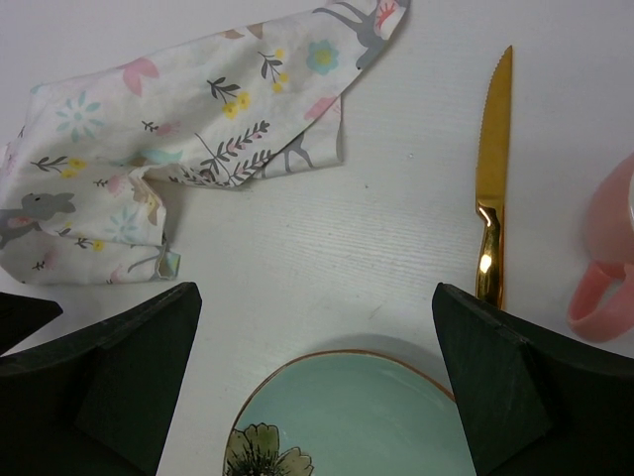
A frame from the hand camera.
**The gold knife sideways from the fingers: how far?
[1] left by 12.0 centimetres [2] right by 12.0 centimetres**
[2]

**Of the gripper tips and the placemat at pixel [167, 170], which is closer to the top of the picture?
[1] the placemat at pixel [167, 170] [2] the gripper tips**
[1]

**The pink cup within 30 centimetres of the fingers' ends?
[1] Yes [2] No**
[1]

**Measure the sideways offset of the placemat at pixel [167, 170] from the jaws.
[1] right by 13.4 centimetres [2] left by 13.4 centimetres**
[2]

